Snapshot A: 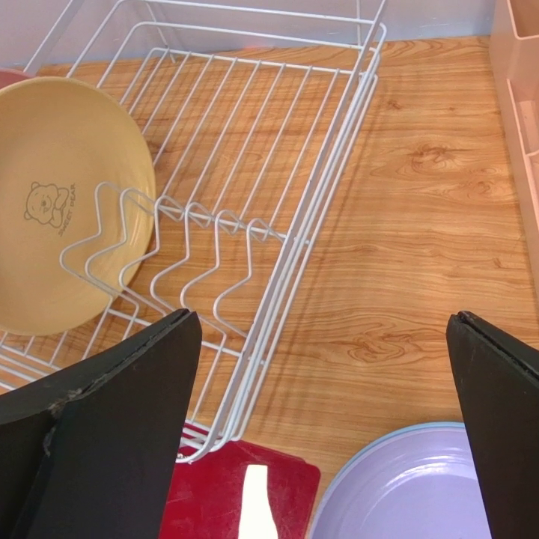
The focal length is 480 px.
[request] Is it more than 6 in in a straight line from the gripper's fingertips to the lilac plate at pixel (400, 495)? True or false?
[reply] True.
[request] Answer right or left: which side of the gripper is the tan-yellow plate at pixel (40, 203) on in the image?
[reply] Left.
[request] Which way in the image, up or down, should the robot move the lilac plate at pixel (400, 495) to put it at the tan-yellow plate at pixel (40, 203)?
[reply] Up.
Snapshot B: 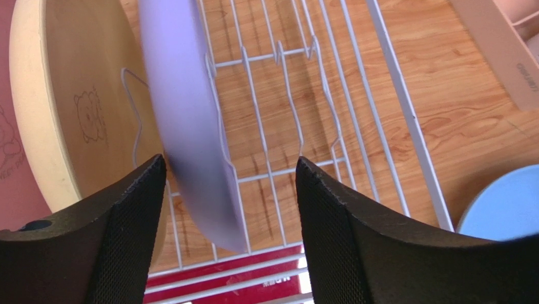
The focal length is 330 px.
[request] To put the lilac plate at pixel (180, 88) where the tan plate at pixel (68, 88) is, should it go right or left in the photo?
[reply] Left.
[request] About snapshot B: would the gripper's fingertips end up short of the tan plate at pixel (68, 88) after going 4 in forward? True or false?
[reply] False.
